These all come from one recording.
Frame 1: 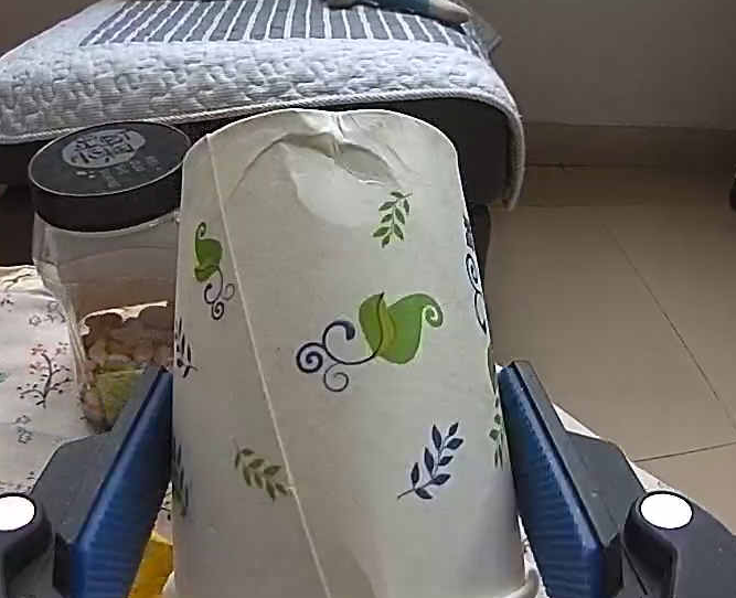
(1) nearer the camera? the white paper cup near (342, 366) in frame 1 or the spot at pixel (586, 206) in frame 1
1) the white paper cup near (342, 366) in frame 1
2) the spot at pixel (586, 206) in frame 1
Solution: 1
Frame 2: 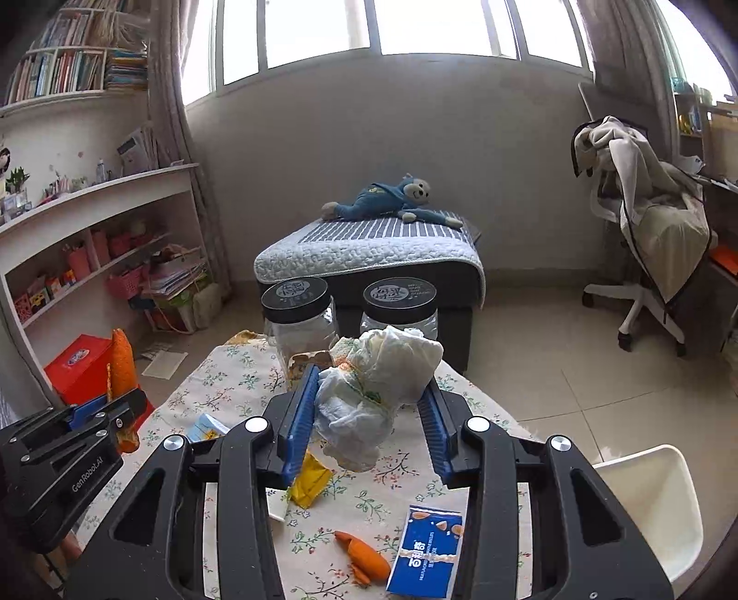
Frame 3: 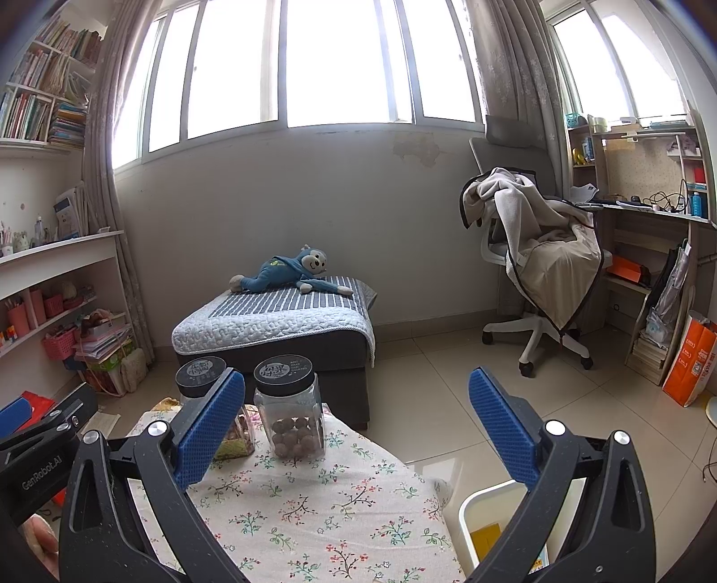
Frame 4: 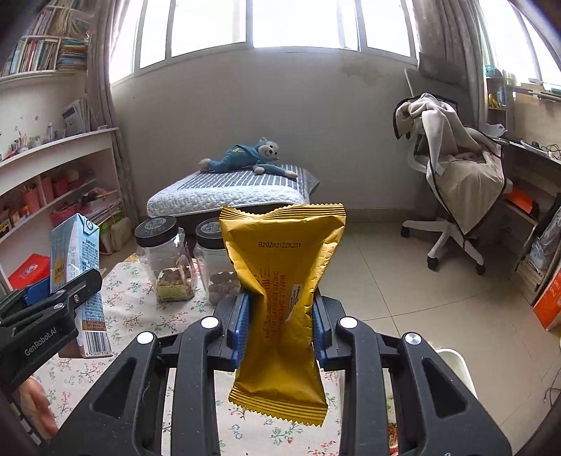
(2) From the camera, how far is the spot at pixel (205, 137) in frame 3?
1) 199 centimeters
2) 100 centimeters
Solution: 2
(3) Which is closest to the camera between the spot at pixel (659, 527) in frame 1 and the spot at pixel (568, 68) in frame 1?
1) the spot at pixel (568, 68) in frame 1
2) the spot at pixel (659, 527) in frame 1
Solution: 2
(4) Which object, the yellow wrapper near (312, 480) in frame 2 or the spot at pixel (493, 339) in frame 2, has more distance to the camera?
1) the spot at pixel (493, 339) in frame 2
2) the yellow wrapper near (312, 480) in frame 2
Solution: 1
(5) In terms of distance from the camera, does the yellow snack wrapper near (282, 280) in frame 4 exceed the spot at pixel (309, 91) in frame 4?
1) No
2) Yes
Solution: 1
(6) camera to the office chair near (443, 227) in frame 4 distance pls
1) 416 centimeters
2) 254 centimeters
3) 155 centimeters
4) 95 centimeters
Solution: 4
